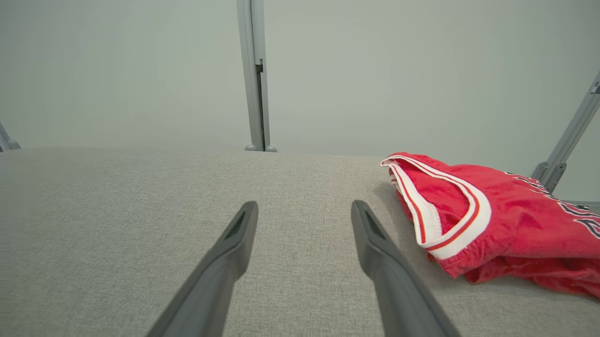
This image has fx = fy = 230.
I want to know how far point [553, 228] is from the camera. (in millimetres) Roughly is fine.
Point [553, 228] sits 195 millimetres from the camera.
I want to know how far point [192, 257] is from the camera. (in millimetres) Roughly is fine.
Point [192, 257] sits 224 millimetres from the camera.
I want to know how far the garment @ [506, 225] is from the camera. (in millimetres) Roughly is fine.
The garment @ [506, 225] sits 199 millimetres from the camera.
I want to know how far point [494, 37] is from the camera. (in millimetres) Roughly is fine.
Point [494, 37] sits 595 millimetres from the camera.
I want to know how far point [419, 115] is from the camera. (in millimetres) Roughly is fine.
Point [419, 115] sits 711 millimetres from the camera.
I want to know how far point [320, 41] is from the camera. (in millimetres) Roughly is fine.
Point [320, 41] sits 627 millimetres from the camera.
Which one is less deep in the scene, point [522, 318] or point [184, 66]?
In this photo, of point [522, 318] and point [184, 66], the one closer to the camera is point [522, 318].
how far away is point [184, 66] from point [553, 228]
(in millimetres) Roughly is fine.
The Euclidean distance from point [553, 228] to point [184, 66] measures 826 millimetres.
